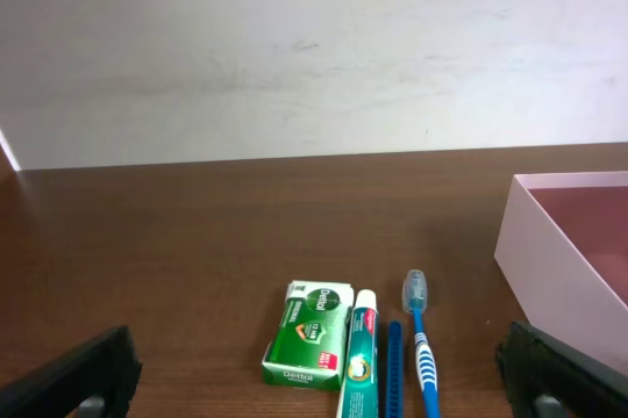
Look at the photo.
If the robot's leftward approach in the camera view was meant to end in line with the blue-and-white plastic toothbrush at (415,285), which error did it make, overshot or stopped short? overshot
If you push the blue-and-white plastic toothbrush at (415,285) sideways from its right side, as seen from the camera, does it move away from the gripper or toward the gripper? toward the gripper
